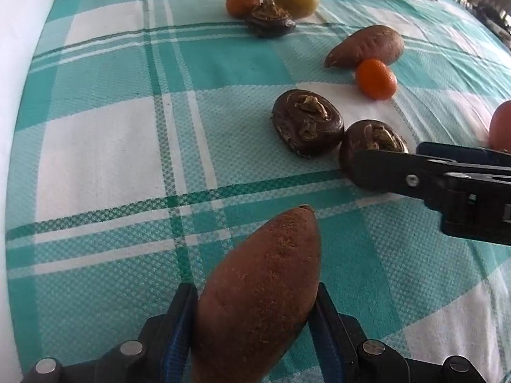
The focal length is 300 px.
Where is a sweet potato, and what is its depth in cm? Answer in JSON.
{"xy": [254, 304], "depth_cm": 8.5}
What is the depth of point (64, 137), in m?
0.156
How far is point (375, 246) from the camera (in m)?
0.152
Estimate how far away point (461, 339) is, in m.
0.133
